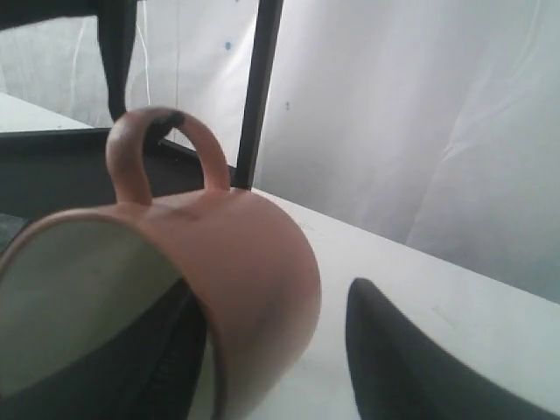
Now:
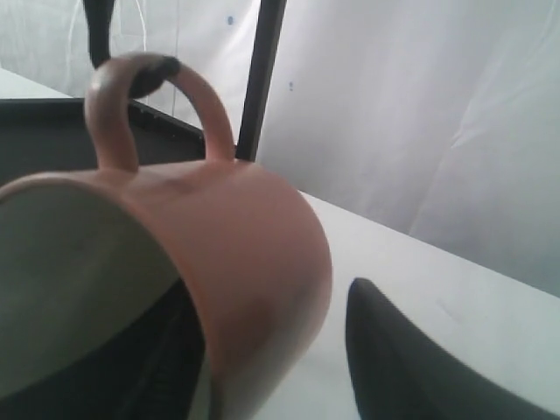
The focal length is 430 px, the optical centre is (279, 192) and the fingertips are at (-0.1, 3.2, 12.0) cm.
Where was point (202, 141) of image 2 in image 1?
[201, 171]
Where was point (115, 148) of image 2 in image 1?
[131, 186]
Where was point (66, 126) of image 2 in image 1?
[78, 156]
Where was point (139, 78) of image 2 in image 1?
[151, 128]
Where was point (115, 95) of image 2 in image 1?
[133, 143]
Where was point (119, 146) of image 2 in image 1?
[135, 184]
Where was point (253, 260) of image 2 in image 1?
[248, 274]
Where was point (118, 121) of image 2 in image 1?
[135, 163]
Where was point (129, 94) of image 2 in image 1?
[143, 142]
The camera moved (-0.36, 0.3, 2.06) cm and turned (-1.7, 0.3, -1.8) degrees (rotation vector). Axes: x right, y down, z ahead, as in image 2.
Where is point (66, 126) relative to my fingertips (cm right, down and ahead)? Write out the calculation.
In image 1: (78, 156)
Lens distortion: small, but the point shifts too little to triangulate reliably
Depth by eye ≈ 27.2 cm
Right of the camera ≈ -13.3 cm
Down from the camera ≈ -4.1 cm
From the fingertips = (right, down, depth) - fingertips = (-13.3, -4.1, 27.2) - (-0.1, 3.2, 12.0) = (-13.2, -7.3, 15.2) cm
Between the fingers? no
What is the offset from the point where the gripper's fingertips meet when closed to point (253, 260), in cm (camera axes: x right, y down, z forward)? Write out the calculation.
In image 1: (248, 274)
Lens distortion: small
With the camera's turn undone = (248, 274) rotated by (1.7, -0.3, 1.8) degrees = (244, 260)
Disparity in x = 244 - 253 = -9 px, too small to triangulate
Depth by eye ≈ 11.0 cm
Right of the camera = (x - centre x) * depth / focal length = (253 - 279) * 11.0 / 430 = -0.7 cm
Down from the camera = (y - centre y) * depth / focal length = (260 - 192) * 11.0 / 430 = 1.7 cm
From the fingertips = (right, down, depth) - fingertips = (-0.7, 1.7, 11.0) - (-0.1, 3.2, 12.0) = (-0.6, -1.5, -1.0) cm
Between the fingers? maybe
